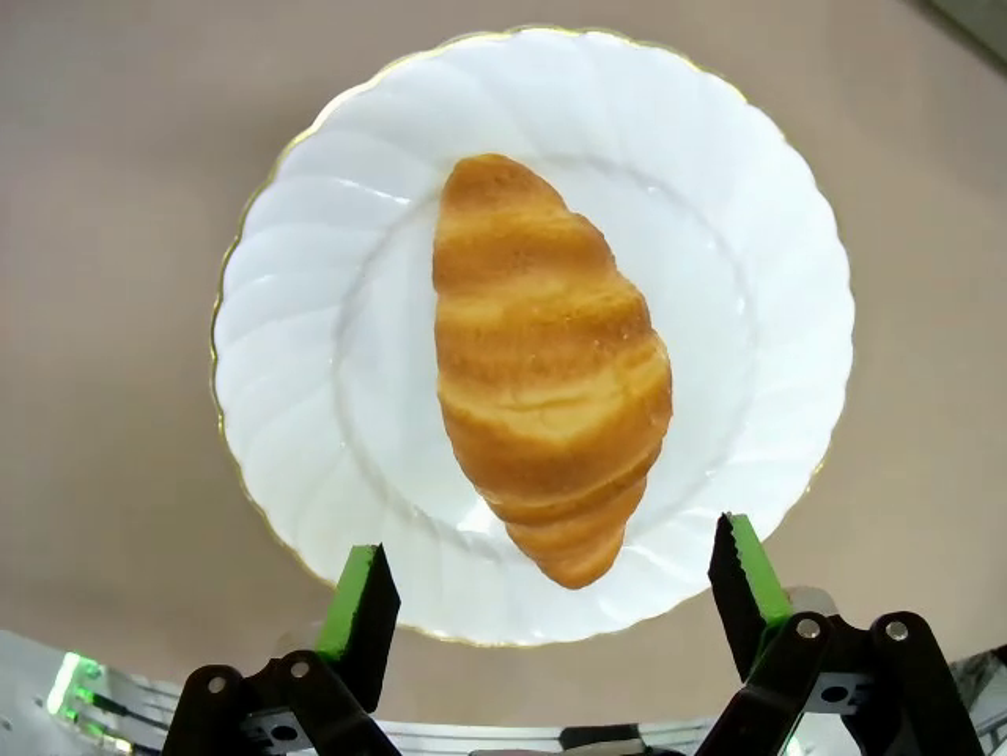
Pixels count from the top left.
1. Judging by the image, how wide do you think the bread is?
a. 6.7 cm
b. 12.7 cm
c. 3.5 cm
a. 6.7 cm
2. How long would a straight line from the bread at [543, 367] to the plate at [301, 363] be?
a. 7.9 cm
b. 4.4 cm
a. 7.9 cm
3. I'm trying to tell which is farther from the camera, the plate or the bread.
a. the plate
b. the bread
a. the plate
